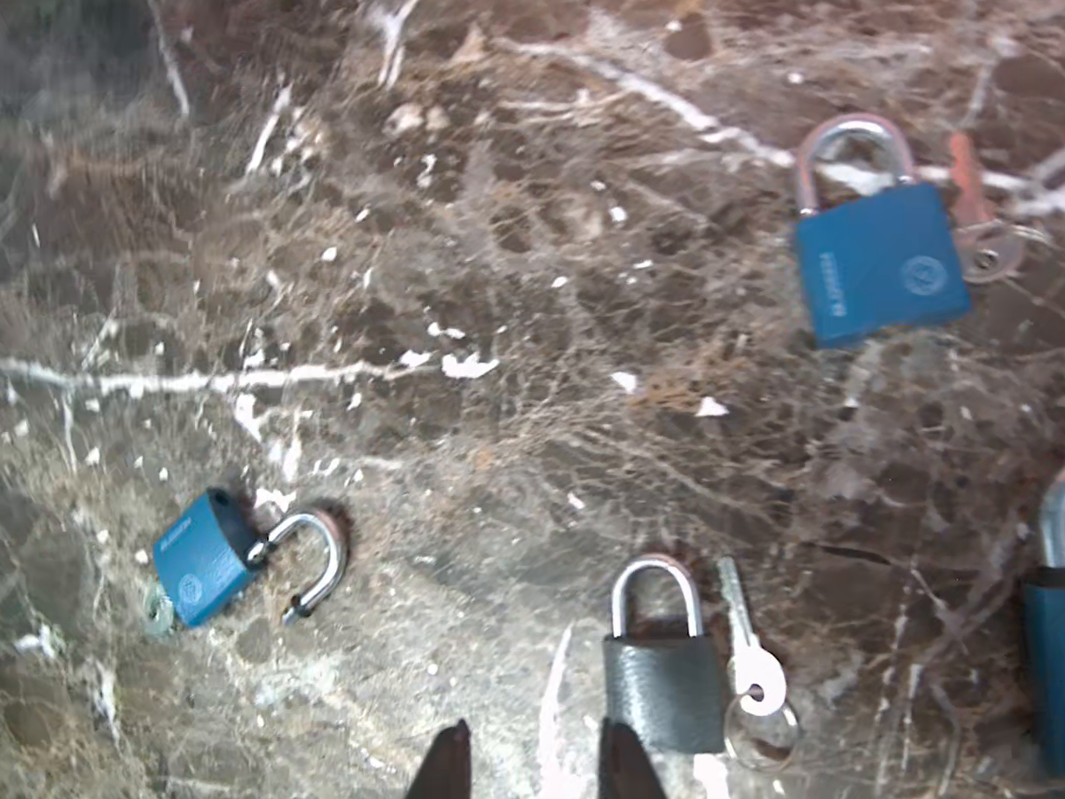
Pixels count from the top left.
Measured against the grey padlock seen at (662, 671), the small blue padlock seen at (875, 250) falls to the right in the image.
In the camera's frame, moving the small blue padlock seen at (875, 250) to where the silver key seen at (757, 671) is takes 2.9cm to the left, 11.0cm down and 0.7cm forward.
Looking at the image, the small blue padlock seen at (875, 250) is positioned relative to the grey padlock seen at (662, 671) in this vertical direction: up.
